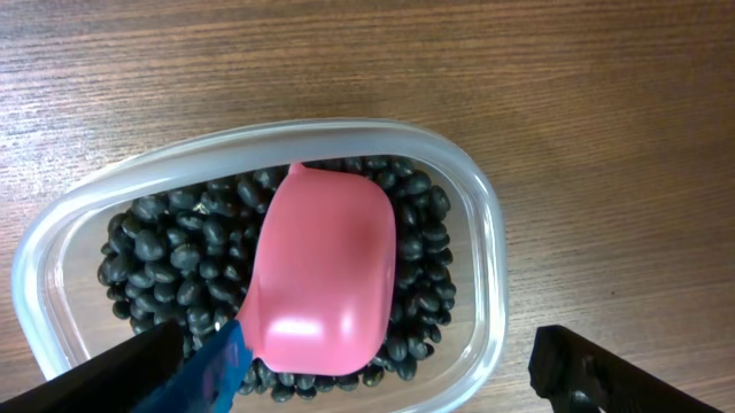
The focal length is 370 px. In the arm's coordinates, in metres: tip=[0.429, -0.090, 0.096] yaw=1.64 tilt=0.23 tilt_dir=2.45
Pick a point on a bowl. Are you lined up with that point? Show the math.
Bowl: pixel (72, 328)
Where the gripper would land: (351, 298)
Error right in the picture ~ -0.093 m
Error up in the picture ~ -0.015 m
Picture right, in the arm's axes = (cos(yaw), sin(yaw)) = (cos(1.64), sin(1.64)) = (-0.069, 0.998)
Picture up, in the arm's axes = (-sin(yaw), cos(yaw)) = (-0.998, -0.069)
Move = error right * picture right + error up * picture up = -0.093 * (-0.069, 0.998) + (-0.015) * (-0.998, -0.069) = (0.021, -0.092) m
Goal = tip + move = (0.429, -0.090) + (0.021, -0.092) = (0.450, -0.182) m
Length of the move = sqrt(0.021**2 + (-0.092)**2) = 0.094 m
Lined up (within 0.02 m)? 0.094 >= 0.02, so no
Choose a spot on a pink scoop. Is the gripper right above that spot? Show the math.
Pink scoop: pixel (315, 313)
Where the gripper would land: (351, 298)
Error right in the picture ~ -0.011 m
Error up in the picture ~ -0.004 m
Picture right, in the arm's axes = (cos(yaw), sin(yaw)) = (cos(1.64), sin(1.64)) = (-0.069, 0.998)
Picture up, in the arm's axes = (-sin(yaw), cos(yaw)) = (-0.998, -0.069)
Move = error right * picture right + error up * picture up = -0.011 * (-0.069, 0.998) + (-0.004) * (-0.998, -0.069) = (0.005, -0.011) m
Goal = tip + move = (0.429, -0.090) + (0.005, -0.011) = (0.434, -0.101) m
Length of the move = sqrt(0.005**2 + (-0.011)**2) = 0.012 m
Lined up (within 0.02 m)? 0.012 < 0.02, so yes
